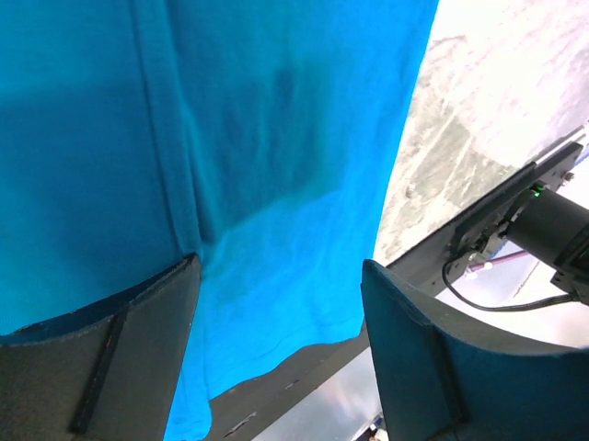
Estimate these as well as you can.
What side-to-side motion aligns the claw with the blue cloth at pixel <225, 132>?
Left by 17 mm
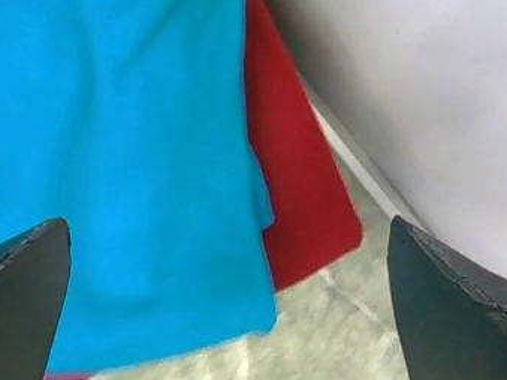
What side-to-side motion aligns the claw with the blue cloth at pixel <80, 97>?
Left by 79 mm
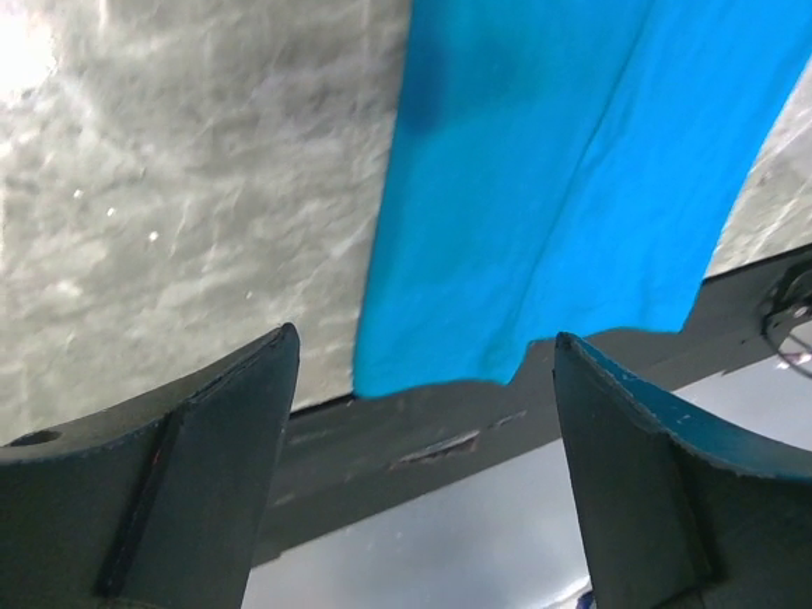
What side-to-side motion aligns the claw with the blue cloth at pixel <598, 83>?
Right by 68 mm
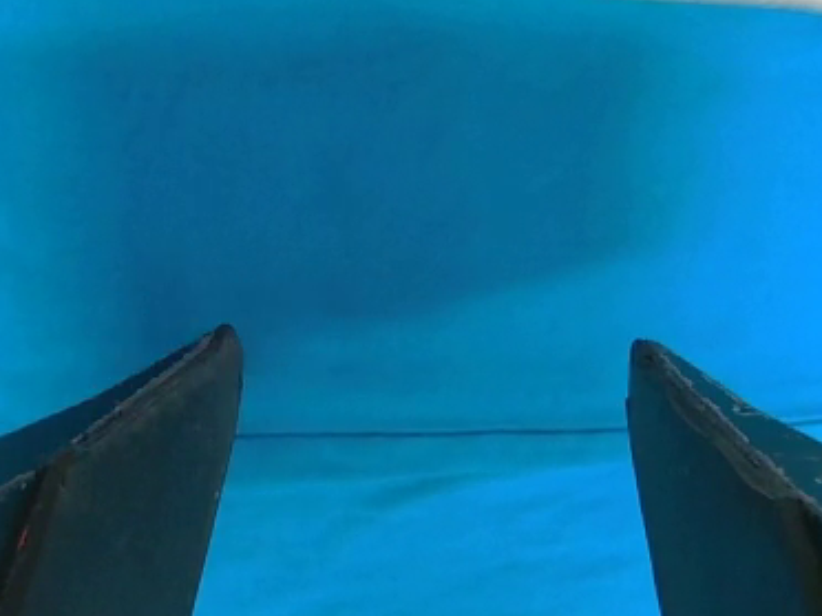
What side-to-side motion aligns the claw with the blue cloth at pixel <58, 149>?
Left by 58 mm
